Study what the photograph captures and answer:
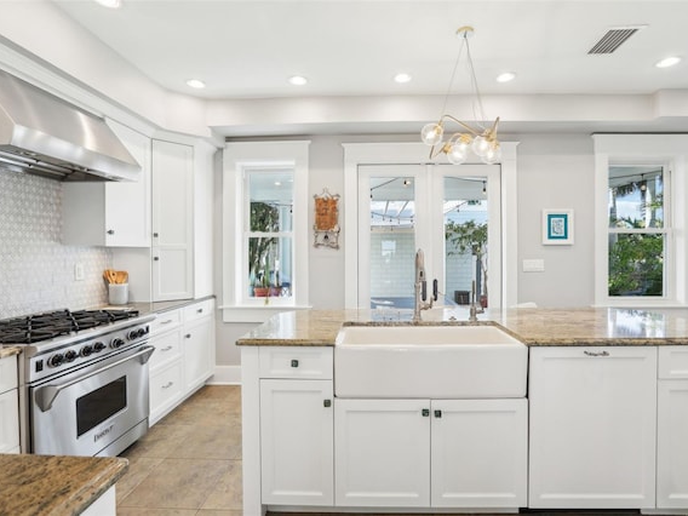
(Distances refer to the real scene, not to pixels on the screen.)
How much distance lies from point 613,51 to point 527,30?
2.42ft

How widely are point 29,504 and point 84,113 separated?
2.79 m

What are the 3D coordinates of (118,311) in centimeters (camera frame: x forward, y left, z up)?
(270, 150, -36)

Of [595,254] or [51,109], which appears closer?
[51,109]

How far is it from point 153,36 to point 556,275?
3.83 metres

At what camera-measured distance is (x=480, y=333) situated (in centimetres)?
223

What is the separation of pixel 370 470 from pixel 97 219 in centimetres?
251

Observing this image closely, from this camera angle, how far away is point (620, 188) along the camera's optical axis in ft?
12.6

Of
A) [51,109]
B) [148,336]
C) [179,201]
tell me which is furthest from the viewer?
[179,201]

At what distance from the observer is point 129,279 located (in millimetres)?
3384

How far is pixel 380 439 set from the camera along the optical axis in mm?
1789

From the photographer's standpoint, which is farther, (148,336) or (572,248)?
(572,248)

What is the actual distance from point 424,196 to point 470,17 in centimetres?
173

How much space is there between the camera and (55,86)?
2.43 m

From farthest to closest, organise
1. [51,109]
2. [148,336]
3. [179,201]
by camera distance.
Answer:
[179,201]
[148,336]
[51,109]

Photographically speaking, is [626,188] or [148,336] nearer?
[148,336]

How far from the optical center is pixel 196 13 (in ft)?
7.73

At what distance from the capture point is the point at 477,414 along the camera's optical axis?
177 cm

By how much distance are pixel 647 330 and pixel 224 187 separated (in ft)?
11.6

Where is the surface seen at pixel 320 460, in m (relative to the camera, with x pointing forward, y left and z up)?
(1.80, 0.10, -0.92)

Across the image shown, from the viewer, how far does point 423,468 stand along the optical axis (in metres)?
1.78

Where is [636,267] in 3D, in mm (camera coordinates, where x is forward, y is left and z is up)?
(3821, -2930, -92)

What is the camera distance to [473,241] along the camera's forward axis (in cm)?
388
